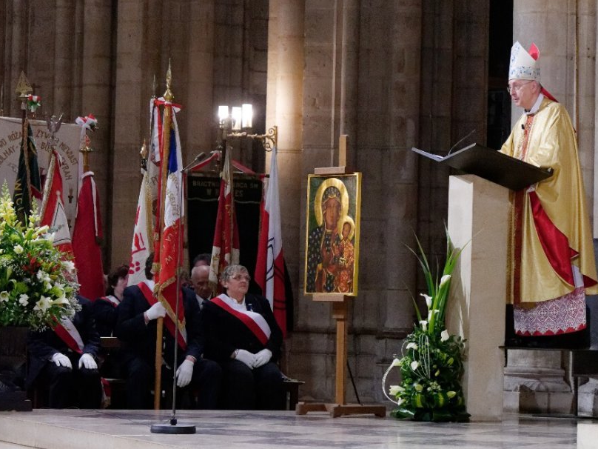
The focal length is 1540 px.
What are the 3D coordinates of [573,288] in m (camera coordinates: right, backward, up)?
(1.65, -9.23, -0.38)

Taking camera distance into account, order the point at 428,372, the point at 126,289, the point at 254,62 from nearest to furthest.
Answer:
the point at 428,372 < the point at 126,289 < the point at 254,62

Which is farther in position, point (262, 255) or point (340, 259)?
point (262, 255)

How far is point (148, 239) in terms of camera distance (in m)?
12.6

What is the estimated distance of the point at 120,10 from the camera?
62.3 ft

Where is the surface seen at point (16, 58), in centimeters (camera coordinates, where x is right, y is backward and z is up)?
(-374, -2044, 219)

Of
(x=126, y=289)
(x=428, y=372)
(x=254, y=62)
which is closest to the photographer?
(x=428, y=372)

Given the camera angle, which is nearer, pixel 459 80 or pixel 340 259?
pixel 340 259

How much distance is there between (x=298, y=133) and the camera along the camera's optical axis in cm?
1617

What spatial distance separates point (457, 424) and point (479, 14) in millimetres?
8984

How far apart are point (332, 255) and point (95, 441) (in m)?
2.10

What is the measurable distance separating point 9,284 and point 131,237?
8.09 meters

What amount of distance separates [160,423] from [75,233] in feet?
16.5

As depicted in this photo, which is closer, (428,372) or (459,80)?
(428,372)

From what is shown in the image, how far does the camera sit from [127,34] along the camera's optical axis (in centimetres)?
1893

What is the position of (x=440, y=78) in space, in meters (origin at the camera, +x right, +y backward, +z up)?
(1.55, -16.83, 1.60)

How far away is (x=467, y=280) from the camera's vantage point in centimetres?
938

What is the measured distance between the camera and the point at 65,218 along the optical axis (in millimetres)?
13112

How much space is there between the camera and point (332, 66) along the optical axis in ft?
52.7

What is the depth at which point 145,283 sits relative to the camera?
40.1 feet

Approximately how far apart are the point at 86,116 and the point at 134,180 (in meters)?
1.11

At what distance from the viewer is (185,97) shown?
1853 centimetres

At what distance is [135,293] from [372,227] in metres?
4.64
